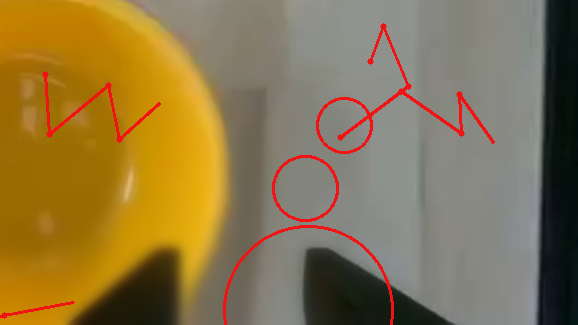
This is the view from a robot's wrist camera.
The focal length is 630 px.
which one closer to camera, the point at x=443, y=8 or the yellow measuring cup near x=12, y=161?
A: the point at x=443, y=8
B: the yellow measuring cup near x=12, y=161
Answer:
B
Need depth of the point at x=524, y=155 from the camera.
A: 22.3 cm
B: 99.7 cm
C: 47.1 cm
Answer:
A
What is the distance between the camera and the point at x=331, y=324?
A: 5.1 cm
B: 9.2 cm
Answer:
B
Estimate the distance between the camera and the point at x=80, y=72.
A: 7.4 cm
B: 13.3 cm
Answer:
B
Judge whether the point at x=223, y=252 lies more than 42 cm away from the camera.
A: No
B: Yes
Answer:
A
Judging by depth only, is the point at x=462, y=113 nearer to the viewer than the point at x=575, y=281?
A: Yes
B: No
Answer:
A
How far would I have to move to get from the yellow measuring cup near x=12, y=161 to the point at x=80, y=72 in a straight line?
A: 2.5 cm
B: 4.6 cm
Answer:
A
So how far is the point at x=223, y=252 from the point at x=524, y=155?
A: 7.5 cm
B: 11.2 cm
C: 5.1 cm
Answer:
B
